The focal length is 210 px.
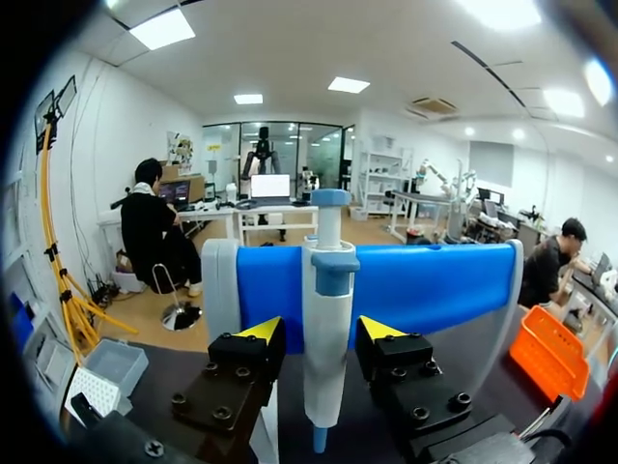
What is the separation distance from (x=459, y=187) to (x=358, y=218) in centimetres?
217.6

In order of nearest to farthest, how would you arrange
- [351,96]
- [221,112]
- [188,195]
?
[188,195] → [351,96] → [221,112]

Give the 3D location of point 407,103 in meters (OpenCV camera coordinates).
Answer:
(1.796, -2.791, 3.168)

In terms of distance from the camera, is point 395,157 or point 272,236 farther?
point 395,157

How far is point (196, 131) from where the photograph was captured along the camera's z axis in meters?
3.98

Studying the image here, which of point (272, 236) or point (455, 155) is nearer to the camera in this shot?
point (272, 236)

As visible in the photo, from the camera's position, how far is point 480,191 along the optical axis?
400.5cm

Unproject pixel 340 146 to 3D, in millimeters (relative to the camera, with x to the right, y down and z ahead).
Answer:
(613, -2742, 5420)

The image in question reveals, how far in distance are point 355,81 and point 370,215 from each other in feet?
9.45

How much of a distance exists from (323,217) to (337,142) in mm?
6009

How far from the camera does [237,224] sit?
5.648ft

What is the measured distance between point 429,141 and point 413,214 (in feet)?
9.66

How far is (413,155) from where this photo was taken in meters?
4.34

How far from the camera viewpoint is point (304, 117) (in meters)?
4.88

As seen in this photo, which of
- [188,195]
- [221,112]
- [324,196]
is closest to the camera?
[324,196]

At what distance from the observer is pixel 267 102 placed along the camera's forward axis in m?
3.90

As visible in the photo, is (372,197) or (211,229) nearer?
(211,229)

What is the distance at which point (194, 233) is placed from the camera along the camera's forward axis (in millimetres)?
3035

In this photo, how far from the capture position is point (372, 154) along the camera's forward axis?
13.374ft

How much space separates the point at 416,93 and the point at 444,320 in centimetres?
390.9

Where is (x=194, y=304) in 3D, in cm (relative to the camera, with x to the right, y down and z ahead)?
(-106.7, 53.9, 146.9)

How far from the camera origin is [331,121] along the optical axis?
5.04 meters

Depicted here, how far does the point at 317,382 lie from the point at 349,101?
15.693ft
